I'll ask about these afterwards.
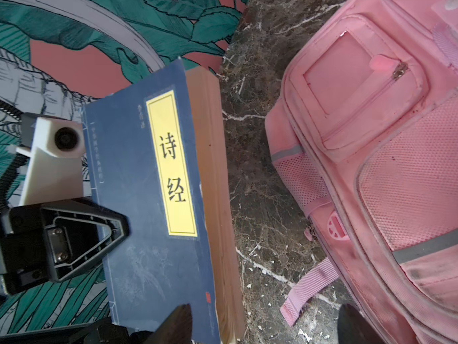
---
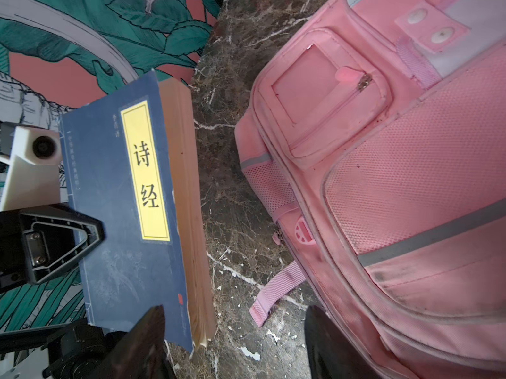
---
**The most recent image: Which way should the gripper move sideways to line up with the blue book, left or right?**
left

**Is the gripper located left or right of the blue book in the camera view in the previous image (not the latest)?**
right

